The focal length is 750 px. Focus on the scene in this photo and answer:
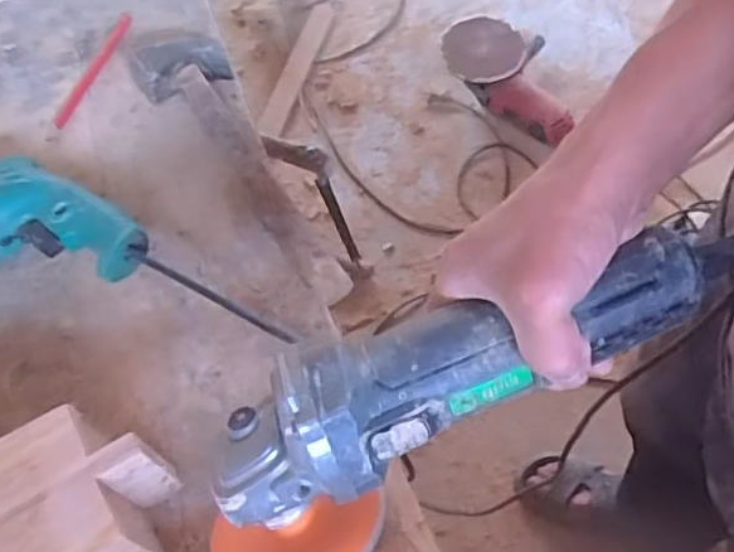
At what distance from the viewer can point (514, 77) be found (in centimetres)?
151.1

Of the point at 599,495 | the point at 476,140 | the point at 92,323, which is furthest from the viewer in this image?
the point at 476,140

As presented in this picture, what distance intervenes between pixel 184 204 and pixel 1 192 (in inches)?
5.88

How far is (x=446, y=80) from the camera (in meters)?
1.670

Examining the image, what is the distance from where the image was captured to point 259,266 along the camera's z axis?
0.669 meters

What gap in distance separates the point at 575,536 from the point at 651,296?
91.0cm

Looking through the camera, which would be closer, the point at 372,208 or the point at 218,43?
the point at 218,43

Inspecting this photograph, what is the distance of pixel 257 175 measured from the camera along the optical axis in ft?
2.254

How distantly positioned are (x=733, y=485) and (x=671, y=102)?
316mm

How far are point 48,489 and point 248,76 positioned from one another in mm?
1368

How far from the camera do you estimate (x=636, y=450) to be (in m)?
1.137

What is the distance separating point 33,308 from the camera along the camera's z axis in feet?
2.127

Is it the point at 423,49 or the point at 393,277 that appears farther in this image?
the point at 423,49

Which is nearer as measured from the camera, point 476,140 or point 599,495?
point 599,495

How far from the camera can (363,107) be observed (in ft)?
5.417

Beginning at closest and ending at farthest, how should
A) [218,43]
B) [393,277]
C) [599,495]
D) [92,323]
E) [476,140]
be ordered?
[92,323], [218,43], [599,495], [393,277], [476,140]

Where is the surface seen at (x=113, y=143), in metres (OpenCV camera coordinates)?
(-0.244, -0.128, 0.734)

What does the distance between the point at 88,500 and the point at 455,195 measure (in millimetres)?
1183

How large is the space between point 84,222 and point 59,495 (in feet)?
0.750

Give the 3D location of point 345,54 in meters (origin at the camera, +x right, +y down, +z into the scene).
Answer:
(-0.048, -0.501, 1.707)

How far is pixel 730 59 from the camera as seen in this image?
0.330m

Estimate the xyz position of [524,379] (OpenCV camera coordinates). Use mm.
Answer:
(76, 50, 364)

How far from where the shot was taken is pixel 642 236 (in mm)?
372
